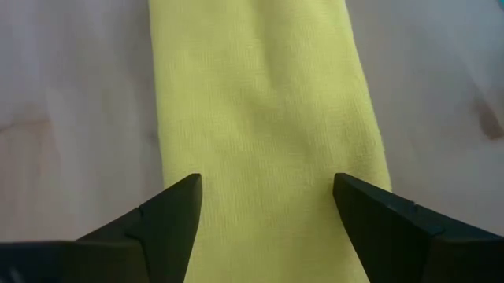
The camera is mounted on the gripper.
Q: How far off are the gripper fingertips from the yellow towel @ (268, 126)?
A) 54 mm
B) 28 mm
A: B
